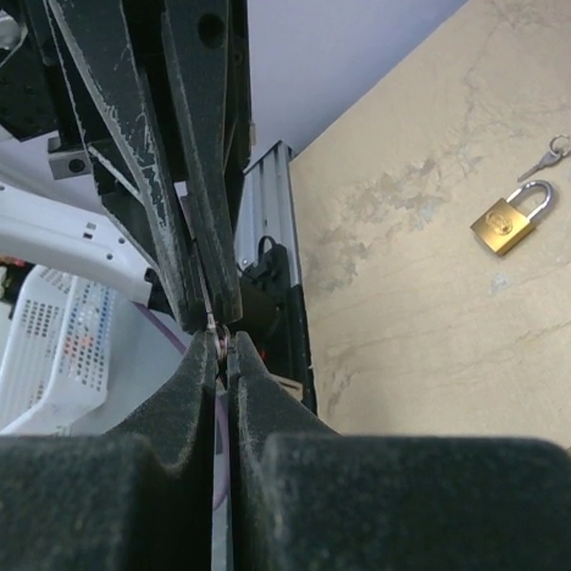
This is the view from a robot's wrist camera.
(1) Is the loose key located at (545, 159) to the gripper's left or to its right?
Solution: right
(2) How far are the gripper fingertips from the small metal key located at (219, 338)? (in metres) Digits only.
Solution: 0.013
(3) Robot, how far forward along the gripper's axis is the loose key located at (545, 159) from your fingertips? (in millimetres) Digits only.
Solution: 232
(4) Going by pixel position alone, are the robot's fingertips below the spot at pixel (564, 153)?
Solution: yes
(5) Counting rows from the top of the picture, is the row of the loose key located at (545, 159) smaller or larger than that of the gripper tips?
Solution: smaller
